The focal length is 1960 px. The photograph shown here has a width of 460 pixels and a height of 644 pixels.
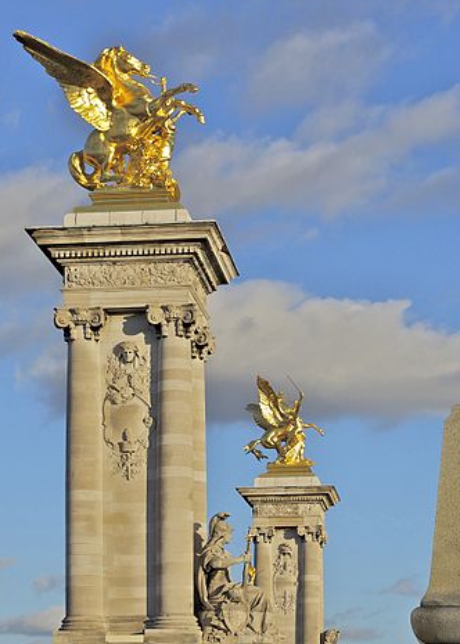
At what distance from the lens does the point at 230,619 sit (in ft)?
115

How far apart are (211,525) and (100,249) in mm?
5392

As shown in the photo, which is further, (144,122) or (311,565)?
(311,565)

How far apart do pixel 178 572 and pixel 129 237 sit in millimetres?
6038

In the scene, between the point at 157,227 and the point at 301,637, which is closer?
the point at 157,227

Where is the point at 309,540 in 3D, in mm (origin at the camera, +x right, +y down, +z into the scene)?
(2539, 6977, 62579)

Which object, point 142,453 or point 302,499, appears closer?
point 142,453

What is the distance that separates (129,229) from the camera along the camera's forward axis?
35.2 m

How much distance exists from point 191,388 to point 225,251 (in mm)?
3182

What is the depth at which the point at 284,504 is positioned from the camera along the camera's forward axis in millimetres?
63059

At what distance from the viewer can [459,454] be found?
54.5 ft

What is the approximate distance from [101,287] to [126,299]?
1.80 ft

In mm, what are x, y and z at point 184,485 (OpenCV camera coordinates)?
(-794, 2884, 34653)

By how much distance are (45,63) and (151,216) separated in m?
3.91

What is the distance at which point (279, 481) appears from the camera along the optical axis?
63313 mm

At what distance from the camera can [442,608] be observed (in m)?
15.9

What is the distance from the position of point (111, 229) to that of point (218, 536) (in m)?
5.84

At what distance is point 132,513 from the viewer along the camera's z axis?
3494 cm

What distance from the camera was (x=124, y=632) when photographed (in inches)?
1358

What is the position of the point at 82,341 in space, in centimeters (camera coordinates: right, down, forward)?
(-266, 35, 3543)

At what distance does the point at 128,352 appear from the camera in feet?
116
